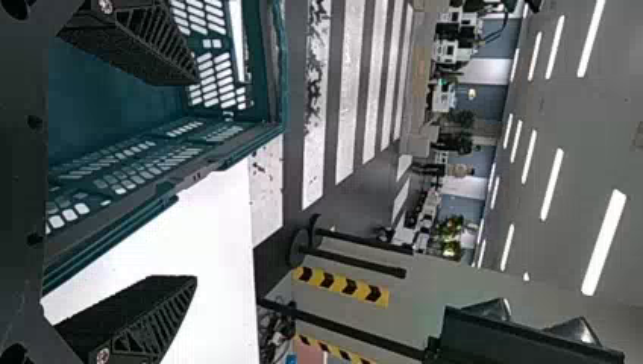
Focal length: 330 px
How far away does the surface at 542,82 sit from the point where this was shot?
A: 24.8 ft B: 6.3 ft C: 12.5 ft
A: 24.8 ft
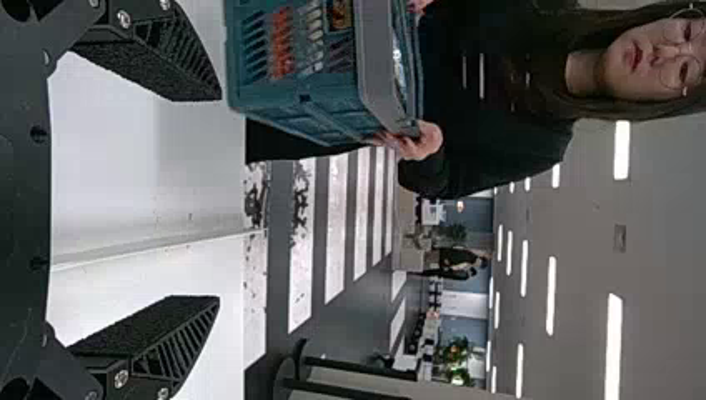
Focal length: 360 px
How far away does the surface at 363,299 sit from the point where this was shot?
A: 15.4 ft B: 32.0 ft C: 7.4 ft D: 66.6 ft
A: 15.4 ft
